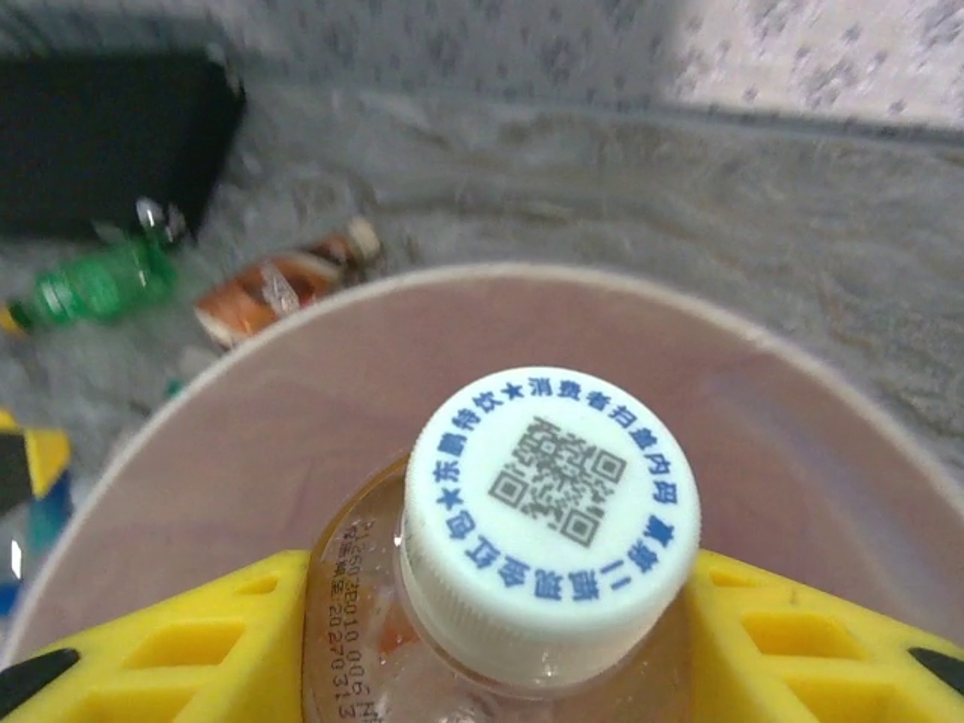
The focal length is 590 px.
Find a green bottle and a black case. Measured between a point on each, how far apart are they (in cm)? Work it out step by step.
Green bottle: pixel (106, 285), depth ≈ 53.1 cm
Black case: pixel (101, 131), depth ≈ 57.5 cm
Gap in the image plane ≈ 16.1 cm
Depth gap = 57.5 - 53.1 = 4.4 cm
Straight-line distance = √(gap in the image plane² + depth gap²) = √(16.1² + 4.4²) = 16.7 cm
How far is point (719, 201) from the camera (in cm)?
50.2
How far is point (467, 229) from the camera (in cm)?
53.7
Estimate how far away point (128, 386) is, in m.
0.543
